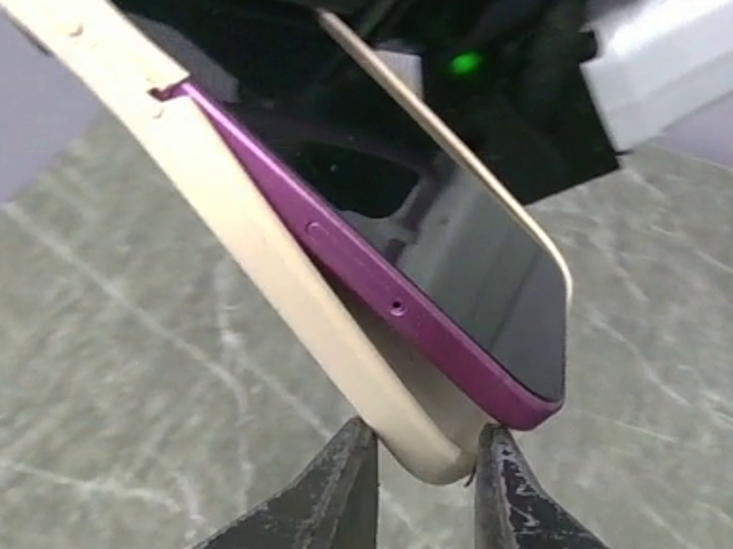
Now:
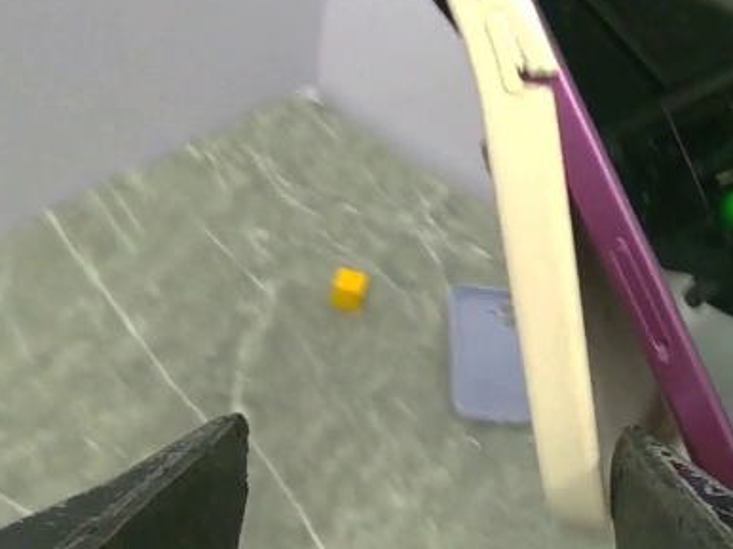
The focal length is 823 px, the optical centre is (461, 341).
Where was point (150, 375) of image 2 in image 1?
[141, 328]
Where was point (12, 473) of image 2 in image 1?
[40, 449]
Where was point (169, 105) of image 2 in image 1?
hidden
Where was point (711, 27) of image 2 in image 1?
moved
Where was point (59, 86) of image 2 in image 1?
out of view
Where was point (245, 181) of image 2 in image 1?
hidden
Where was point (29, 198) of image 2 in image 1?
out of view
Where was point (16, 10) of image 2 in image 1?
out of view
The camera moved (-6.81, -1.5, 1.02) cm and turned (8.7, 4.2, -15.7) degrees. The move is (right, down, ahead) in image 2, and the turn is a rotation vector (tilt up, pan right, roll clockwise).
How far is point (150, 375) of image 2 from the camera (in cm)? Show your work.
Same point in image 1: (141, 328)
Lens distortion: small
With the camera's turn undone = (141, 328) rotated by (-8.7, -4.2, 15.7) degrees = (69, 356)
Disparity in x = 69 - 150 = -81 px
Pixels from centre = 69 - 461 = -392 px
Depth = (focal length * move right - pixels from centre * move ahead) / disparity = (823 * (-6.81) - (-392) * 1.02) / (-81) = (-5604.63 - (-399.84)) / (-81) = -5204.79 / (-81) = 64.3 cm
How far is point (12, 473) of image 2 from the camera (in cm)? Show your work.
Same point in image 1: (40, 449)
Lens distortion: small
With the camera's turn undone = (40, 449) rotated by (-8.7, -4.2, 15.7) degrees = (-81, 449)
Disparity in x = -81 - 12 = -93 px
Pixels from centre = -81 - 461 = -542 px
Depth = (focal length * move right - pixels from centre * move ahead) / disparity = (823 * (-6.81) - (-542) * 1.02) / (-93) = (-5604.63 - (-552.84)) / (-93) = -5051.79 / (-93) = 54.3 cm
